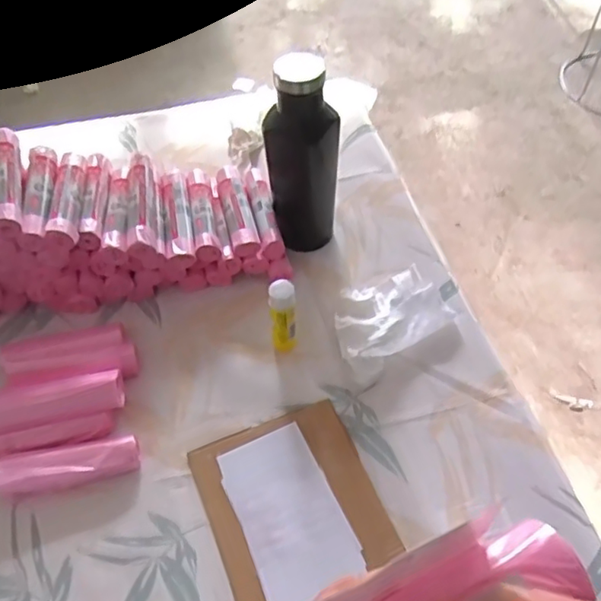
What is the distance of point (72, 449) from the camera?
506mm

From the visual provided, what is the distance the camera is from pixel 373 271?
2.169ft

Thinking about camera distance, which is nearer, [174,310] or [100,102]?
[174,310]

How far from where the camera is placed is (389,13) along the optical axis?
1.883 m

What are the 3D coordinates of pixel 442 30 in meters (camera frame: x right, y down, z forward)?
(0.430, -0.820, 1.797)

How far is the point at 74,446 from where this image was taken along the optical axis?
0.508 meters

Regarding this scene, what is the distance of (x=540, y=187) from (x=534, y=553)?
52.80 inches

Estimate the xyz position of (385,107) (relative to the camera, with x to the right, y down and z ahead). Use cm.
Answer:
(23.0, -52.2, 160.6)

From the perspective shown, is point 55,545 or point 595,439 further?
point 595,439

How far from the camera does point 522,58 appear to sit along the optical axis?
1.616 meters

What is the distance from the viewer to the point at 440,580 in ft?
0.536

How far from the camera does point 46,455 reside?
19.83 inches

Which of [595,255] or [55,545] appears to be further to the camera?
[595,255]

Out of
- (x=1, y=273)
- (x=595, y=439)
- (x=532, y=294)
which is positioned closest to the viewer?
(x=1, y=273)

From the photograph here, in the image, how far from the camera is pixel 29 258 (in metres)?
0.560

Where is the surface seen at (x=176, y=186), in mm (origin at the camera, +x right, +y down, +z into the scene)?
(-134, -123, 638)

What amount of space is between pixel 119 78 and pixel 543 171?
1145 mm

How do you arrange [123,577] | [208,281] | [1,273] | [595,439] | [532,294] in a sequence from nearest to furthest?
[123,577] → [1,273] → [208,281] → [595,439] → [532,294]

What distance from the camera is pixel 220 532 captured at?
49.1cm

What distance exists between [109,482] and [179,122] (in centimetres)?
50.4

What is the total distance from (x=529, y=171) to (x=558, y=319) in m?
0.402

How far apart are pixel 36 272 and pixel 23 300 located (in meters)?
0.054

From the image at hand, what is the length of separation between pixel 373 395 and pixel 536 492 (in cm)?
16.1
